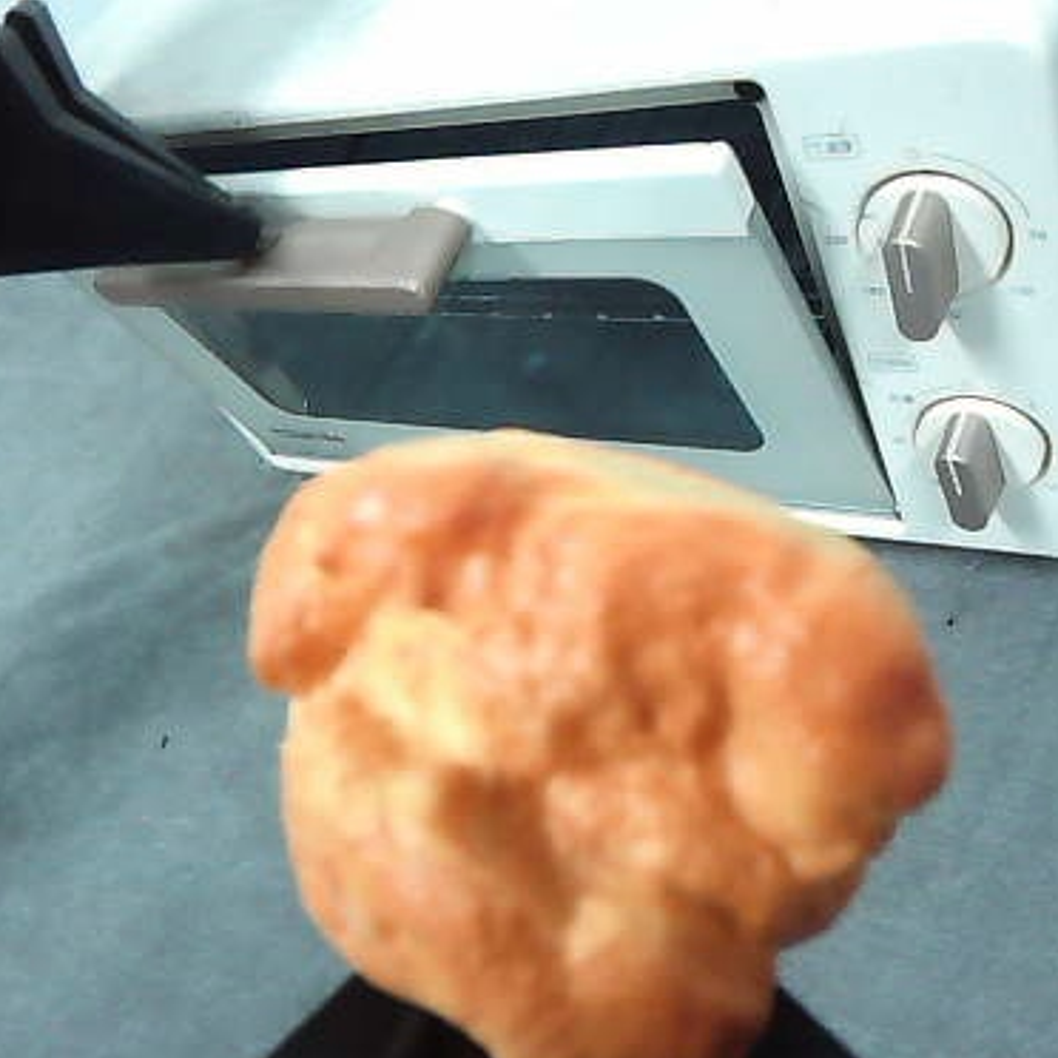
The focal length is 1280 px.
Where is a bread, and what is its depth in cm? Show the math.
Pixel: (592, 763)
Opposite edges: (277, 529), (835, 917)
Size in the image = sqrt((835 - 277)^2 + (917 - 529)^2) = 680 px
Actual size ≈ 4.6 cm
Depth = focal length * actual size / size in the image = 1280 * 4.6 / 680 = 8.7 cm
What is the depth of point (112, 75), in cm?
43.9
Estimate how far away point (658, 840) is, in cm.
8.1
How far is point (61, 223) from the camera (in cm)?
36.2
